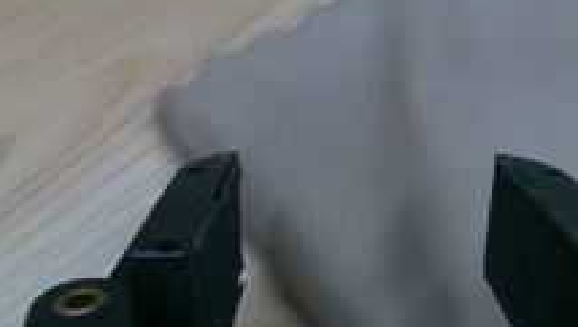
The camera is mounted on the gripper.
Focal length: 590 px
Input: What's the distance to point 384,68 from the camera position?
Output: Point 384,68 is at a depth of 14.5 cm.
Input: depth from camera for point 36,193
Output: Relative to the camera, point 36,193 sits at a depth of 13.4 cm.
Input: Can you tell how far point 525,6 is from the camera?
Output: The camera sees point 525,6 at a depth of 15.1 cm.
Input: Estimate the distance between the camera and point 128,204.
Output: The scene depth at point 128,204 is 13.2 cm.
